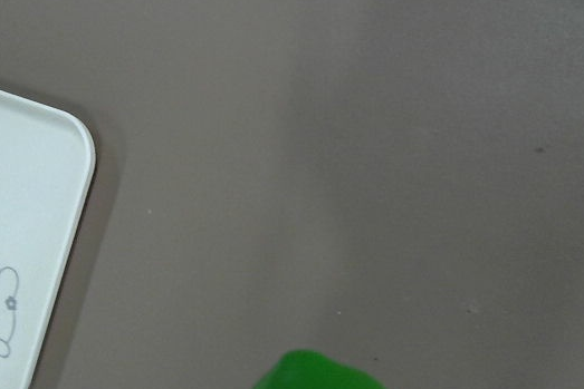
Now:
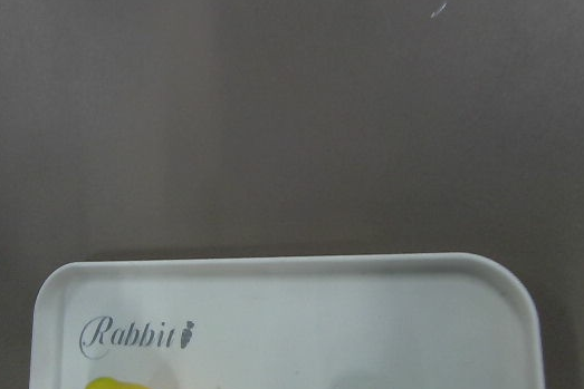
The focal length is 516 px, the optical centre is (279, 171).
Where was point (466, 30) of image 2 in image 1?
out of view
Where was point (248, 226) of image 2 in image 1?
out of view
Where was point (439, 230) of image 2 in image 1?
[73, 95]
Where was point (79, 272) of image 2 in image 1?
out of view
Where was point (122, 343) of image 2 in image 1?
out of view
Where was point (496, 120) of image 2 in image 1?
[133, 30]
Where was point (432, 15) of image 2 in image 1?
out of view
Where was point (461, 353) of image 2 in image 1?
[52, 180]
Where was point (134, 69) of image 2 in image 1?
out of view
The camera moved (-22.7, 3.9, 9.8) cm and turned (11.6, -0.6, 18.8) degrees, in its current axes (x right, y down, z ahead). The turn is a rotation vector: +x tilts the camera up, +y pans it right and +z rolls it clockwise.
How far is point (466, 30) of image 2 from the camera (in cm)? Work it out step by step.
In image 1: out of view, so can't triangulate
Depth by eye ≈ 28.6 cm
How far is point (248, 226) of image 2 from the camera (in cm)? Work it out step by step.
In image 1: out of view, so can't triangulate
Depth by eye ≈ 31.4 cm
